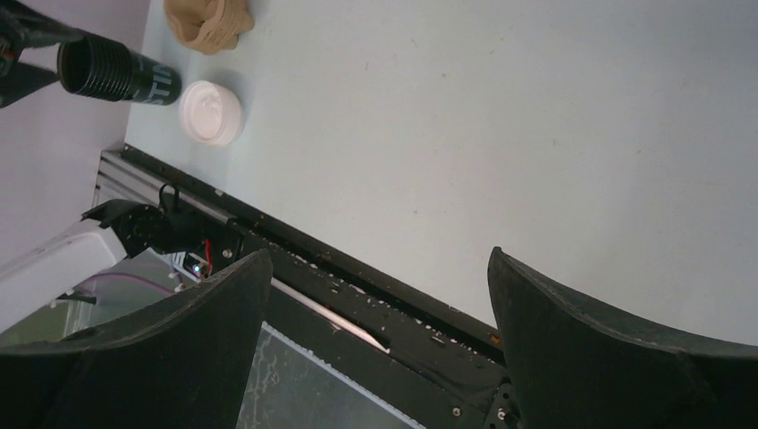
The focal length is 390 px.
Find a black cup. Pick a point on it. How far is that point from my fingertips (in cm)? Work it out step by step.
Where the fingertips would meet: pixel (378, 258), depth ≈ 14.9 cm
Black cup: pixel (109, 73), depth ≈ 53.4 cm
Forward = object depth - fingertip depth = 53.4 - 14.9 = 38.5 cm
Right of the fingertips ≈ -38.1 cm
Down from the fingertips ≈ -21.5 cm
Distance = √(forward² + right² + down²) = √(38.5² + (-38.1)² + (-21.5)²) = 58.3 cm
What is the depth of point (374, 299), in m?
0.491
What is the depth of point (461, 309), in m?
0.443
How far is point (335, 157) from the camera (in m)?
0.513
